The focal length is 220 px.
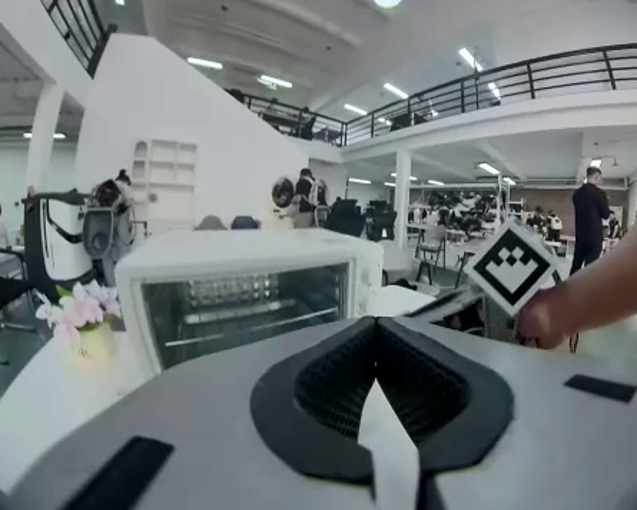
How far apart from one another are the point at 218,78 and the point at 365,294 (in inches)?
294.08

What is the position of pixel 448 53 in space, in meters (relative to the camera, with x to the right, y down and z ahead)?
(2.523, -4.182, 2.725)

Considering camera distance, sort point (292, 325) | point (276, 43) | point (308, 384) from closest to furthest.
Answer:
point (308, 384), point (292, 325), point (276, 43)

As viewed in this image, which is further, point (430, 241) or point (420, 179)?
point (420, 179)

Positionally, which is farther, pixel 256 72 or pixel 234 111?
pixel 256 72

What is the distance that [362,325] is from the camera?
4.08 inches

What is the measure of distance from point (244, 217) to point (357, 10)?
4.769 metres

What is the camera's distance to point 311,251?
0.359m

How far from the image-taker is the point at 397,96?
14.694 ft

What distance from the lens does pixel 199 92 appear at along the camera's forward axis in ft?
9.082

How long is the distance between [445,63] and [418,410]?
18.812ft

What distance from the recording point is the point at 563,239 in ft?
10.916

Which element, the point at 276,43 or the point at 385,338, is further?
the point at 276,43

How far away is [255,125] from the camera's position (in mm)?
3389

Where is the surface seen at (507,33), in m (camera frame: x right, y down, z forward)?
(3.283, -4.042, 1.653)

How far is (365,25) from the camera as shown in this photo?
118.50 inches

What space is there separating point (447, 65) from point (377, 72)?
5.639 ft

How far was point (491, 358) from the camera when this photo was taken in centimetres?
6.0

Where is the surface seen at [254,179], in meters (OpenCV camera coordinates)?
(-1.144, -1.247, 3.620)

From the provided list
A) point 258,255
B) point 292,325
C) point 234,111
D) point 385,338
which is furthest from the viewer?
point 234,111

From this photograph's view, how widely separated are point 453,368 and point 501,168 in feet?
20.160

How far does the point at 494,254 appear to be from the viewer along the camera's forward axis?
0.152m

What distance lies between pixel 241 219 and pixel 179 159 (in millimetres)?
1338
